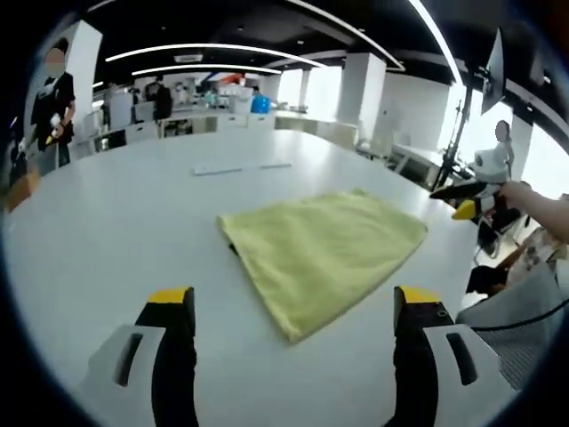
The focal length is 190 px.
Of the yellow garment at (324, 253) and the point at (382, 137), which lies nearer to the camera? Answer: The yellow garment at (324, 253).
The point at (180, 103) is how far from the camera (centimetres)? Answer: 450.6 cm.
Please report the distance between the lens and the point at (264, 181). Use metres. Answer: 0.446 m.
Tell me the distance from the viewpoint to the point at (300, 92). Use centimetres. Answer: 537.7 cm.
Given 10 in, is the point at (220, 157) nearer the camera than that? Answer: No.
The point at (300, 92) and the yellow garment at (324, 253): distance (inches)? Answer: 255.0 in.
